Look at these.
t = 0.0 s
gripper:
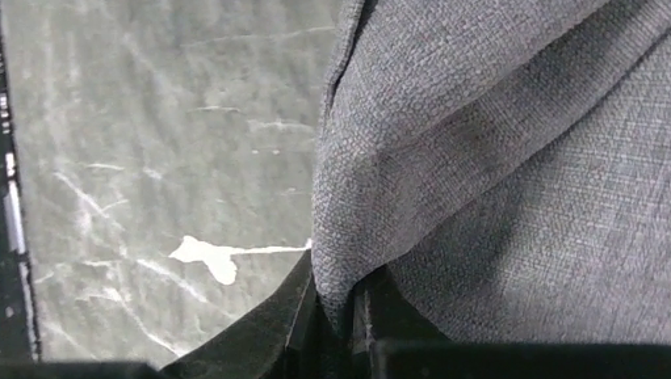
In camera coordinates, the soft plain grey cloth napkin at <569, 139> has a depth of 13 centimeters.
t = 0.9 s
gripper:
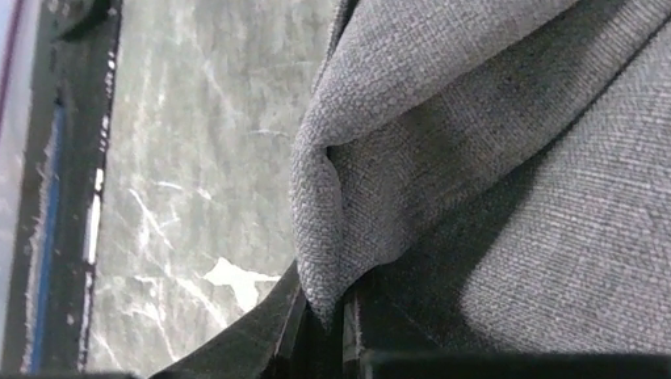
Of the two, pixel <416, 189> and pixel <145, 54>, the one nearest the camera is pixel <416, 189>.
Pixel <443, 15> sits 10 centimeters from the camera.
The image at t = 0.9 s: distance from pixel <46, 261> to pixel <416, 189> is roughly 28 centimeters
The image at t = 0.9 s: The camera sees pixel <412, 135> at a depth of 11 centimeters.
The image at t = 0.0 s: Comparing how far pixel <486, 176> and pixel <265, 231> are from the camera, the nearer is pixel <486, 176>.
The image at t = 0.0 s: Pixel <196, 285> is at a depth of 22 centimeters.
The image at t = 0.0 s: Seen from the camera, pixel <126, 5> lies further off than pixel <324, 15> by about 5 centimeters.
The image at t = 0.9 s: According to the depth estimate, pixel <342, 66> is 11 centimeters from the camera.
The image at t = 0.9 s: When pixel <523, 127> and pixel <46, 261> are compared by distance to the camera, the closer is pixel <523, 127>.
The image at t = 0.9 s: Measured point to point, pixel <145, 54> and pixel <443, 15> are 21 centimeters apart.
